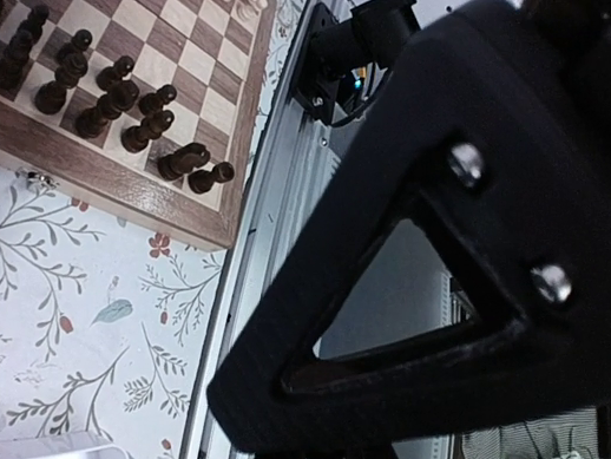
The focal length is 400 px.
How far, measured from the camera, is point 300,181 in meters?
0.405

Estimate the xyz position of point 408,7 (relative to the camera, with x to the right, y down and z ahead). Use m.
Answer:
(0.105, -0.228, 0.362)

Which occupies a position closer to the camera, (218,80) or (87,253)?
(87,253)

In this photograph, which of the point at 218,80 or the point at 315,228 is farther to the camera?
the point at 218,80

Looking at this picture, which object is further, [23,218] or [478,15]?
[23,218]

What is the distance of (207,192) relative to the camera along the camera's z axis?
0.876ft

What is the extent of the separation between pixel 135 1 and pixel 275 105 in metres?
0.185

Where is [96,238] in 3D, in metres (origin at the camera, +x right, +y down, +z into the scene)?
(-0.129, 0.007, 0.227)

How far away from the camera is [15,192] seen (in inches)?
7.39

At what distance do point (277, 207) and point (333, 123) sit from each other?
155 mm

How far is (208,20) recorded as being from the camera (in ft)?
0.976

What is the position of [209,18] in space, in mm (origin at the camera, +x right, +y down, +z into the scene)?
(-82, -175, 298)

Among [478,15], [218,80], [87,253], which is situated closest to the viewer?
[478,15]

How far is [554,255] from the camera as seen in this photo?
0.138 ft

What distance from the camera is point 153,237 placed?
0.261 metres

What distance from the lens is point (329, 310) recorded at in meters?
0.062

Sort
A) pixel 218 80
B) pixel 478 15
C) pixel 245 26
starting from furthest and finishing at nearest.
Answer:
pixel 245 26 → pixel 218 80 → pixel 478 15

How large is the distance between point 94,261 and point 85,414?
93mm

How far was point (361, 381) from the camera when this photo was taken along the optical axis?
0.203 feet

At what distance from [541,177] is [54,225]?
0.240 meters

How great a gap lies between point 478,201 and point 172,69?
0.269 m

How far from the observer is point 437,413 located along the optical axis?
0.054 meters

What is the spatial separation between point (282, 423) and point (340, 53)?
1.467 ft
